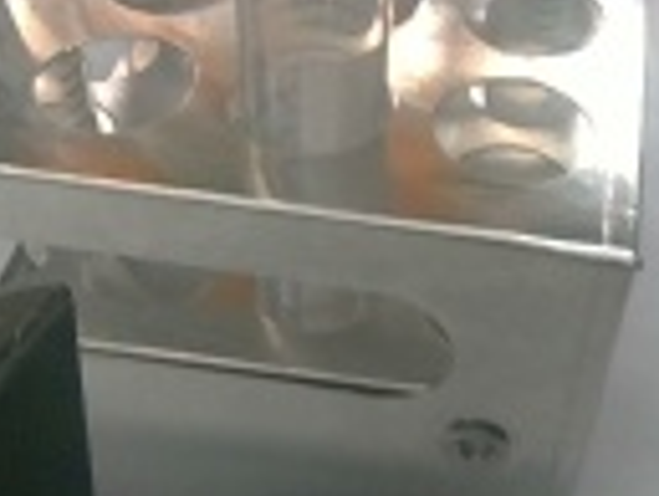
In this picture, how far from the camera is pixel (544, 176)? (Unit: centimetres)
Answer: Around 12.5 cm.
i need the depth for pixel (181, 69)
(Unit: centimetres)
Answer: About 14.1 cm.
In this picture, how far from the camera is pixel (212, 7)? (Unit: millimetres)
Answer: Approximately 151 mm.
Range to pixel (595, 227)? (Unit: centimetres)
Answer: The depth is 11.9 cm.
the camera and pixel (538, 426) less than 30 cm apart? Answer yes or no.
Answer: yes
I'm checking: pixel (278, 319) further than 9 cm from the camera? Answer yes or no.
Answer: yes
